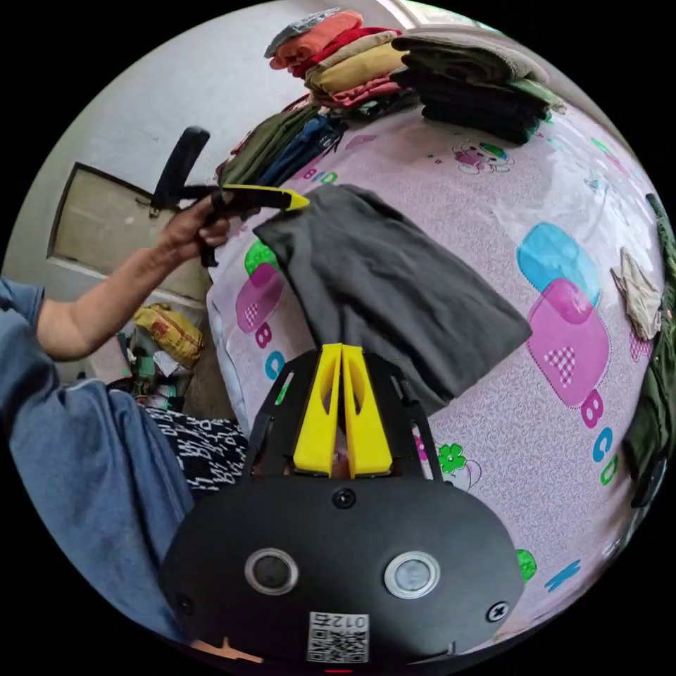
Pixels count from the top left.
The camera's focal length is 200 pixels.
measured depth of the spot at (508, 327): 0.170 m
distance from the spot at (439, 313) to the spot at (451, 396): 0.087 m
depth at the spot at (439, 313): 0.194 m
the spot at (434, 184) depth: 0.256 m
